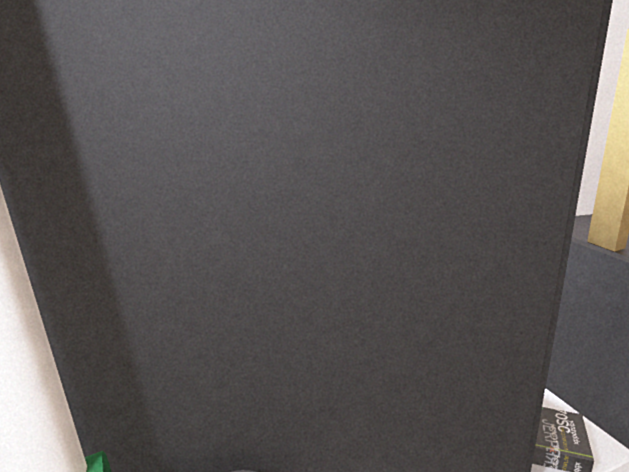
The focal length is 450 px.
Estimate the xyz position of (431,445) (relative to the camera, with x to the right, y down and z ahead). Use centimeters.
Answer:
(13.0, 23.2, 49.7)

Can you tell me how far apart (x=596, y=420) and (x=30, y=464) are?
3.216 feet

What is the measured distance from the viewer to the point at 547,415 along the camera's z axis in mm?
615

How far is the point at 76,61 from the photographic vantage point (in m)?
0.361

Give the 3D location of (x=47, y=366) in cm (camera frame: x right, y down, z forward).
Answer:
(-20.6, 10.1, 34.5)

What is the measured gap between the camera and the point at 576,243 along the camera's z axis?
865 mm

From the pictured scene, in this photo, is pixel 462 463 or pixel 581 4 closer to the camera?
pixel 581 4

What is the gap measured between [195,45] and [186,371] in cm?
31.8

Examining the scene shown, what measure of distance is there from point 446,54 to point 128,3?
0.248 m

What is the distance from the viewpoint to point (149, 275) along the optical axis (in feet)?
1.412

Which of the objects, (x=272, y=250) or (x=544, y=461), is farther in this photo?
(x=544, y=461)

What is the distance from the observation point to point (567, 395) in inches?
37.54

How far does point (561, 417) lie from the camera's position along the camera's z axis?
0.610 meters

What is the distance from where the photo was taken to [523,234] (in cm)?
40.2

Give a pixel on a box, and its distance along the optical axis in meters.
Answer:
(563,442), 0.571 meters

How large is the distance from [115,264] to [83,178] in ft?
0.280

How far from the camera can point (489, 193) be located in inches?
15.31

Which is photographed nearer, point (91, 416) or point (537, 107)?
point (537, 107)
